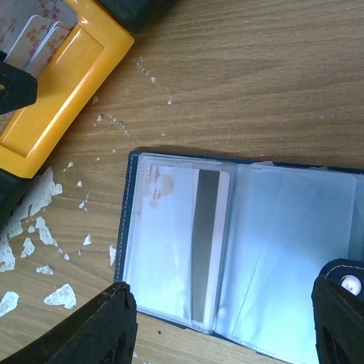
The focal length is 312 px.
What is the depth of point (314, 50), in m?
0.166
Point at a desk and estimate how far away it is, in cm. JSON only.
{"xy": [325, 79], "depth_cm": 16.3}
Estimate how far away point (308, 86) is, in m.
0.166
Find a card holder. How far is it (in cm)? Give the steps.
Location: (254, 254)
Edge pixels: (245, 346), (263, 162)
Apparent span = √((263 − 245)² + (346 − 162)²) = 185 px
Actual span ≈ 9.7 cm
Distance = focal length × actual span ÷ apparent span = 312 × 9.7 ÷ 185 = 16.4 cm
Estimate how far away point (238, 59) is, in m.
0.183
